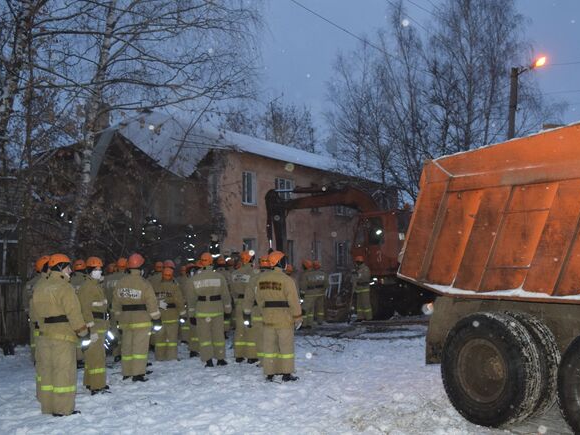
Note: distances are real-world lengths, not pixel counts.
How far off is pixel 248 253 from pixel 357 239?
6275 mm

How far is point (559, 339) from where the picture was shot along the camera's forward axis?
20.4 ft

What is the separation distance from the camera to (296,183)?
2844 centimetres

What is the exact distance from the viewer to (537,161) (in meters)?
6.06

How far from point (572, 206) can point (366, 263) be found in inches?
488

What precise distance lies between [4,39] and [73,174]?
351 centimetres

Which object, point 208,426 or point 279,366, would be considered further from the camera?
point 279,366

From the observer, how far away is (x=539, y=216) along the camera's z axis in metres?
5.97

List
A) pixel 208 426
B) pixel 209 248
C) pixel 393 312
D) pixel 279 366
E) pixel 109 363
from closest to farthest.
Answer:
pixel 208 426, pixel 279 366, pixel 109 363, pixel 393 312, pixel 209 248

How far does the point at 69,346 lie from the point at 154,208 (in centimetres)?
1549

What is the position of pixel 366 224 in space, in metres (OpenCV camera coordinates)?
(2.28, 0.21, 18.19)

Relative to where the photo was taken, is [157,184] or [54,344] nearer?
[54,344]

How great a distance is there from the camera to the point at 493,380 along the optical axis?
6.20 meters

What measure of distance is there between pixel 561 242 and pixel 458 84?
21.0 m

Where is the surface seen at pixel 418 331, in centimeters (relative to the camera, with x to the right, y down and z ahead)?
(297, 264, 1406)

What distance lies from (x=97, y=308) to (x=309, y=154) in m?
25.0

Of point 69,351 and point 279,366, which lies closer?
point 69,351

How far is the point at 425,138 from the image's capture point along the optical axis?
2576 cm

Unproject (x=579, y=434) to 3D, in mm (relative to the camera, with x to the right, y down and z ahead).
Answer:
(2604, 1953, 5402)

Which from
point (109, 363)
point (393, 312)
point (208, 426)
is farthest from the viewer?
point (393, 312)

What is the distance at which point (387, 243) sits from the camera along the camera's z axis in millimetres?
17599

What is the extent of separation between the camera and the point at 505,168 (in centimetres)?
635

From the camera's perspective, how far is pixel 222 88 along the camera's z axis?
14.1m
